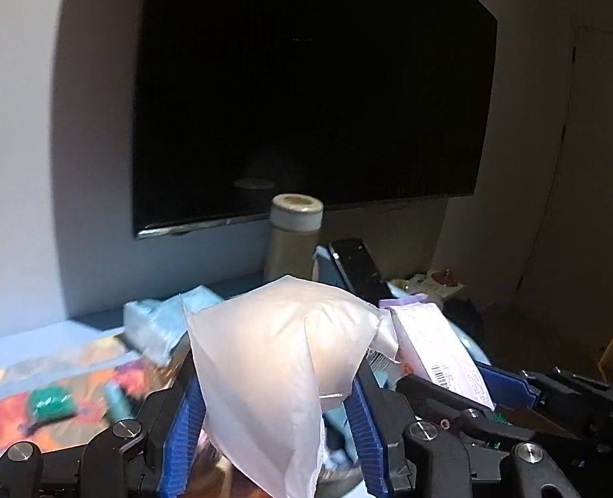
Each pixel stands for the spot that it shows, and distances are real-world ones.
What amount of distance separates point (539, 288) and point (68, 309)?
8.539 ft

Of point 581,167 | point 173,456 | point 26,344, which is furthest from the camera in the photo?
point 581,167

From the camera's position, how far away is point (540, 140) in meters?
1.71

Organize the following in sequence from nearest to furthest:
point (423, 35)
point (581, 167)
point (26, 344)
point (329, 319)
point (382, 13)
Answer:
point (329, 319) → point (26, 344) → point (382, 13) → point (423, 35) → point (581, 167)

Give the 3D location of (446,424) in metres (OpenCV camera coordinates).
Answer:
(0.060, 0.072, 0.134)

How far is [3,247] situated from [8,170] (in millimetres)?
105

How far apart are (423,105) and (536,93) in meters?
1.32

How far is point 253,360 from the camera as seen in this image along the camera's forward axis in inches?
3.93

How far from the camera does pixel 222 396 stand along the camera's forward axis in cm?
9.8

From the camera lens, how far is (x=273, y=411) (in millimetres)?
94

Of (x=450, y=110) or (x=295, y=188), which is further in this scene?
(x=450, y=110)

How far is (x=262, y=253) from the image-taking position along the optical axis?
27.93 inches

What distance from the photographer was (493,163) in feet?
4.56

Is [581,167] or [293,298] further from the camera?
[581,167]

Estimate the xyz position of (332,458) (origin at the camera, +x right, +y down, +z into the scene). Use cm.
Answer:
(2.7, 18.5, 28.9)

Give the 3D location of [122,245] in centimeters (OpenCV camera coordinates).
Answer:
(-27.0, -0.6, 49.9)

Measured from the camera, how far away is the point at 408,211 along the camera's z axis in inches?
40.49

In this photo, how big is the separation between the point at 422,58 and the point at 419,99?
0.283 feet

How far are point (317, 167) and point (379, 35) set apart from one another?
0.26 metres

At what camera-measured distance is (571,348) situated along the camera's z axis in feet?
6.57

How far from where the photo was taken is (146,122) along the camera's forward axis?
1.176ft

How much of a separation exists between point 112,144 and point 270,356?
17.56 inches

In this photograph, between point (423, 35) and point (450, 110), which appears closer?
point (423, 35)
